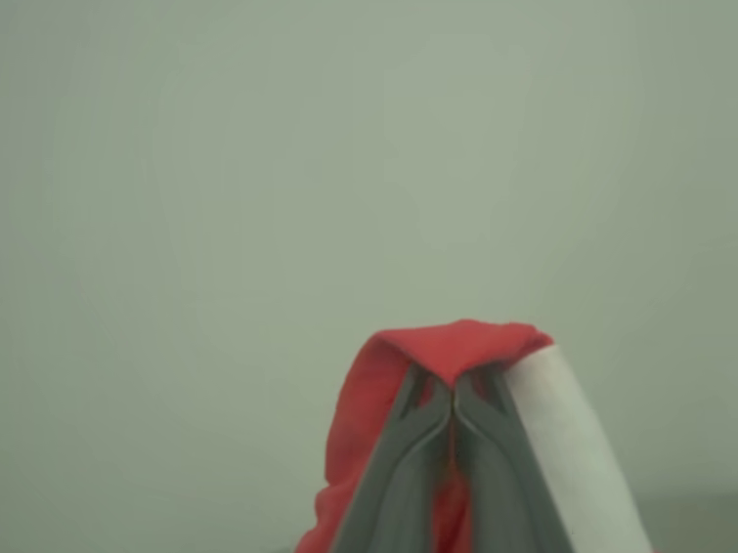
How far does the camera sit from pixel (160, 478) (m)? 0.708 m
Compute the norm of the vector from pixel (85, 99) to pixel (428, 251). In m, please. 0.469 m
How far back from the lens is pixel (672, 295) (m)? 0.749 m
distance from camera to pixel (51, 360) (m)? 0.671 m
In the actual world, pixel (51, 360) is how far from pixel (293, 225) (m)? 0.349 m
